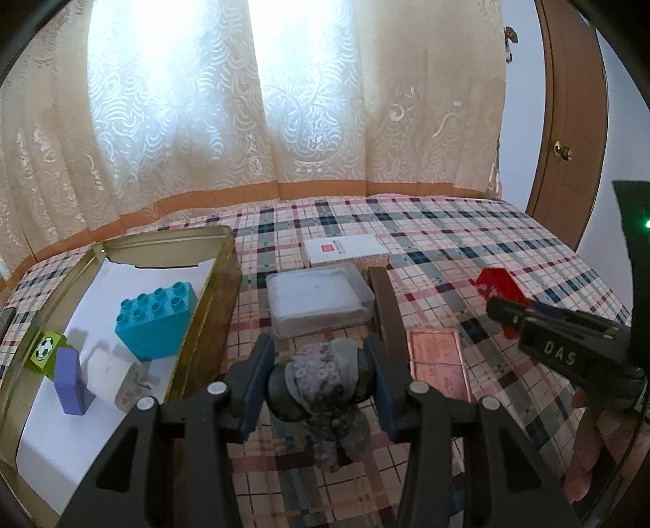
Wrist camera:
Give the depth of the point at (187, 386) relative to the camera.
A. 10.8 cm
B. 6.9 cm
A

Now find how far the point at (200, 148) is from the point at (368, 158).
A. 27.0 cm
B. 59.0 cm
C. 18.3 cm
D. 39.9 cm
A

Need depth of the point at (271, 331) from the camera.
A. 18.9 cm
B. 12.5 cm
A

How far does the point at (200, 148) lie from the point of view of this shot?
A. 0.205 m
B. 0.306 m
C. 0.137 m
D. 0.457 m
B

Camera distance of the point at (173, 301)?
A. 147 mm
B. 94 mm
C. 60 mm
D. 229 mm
A

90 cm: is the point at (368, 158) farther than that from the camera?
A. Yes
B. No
B

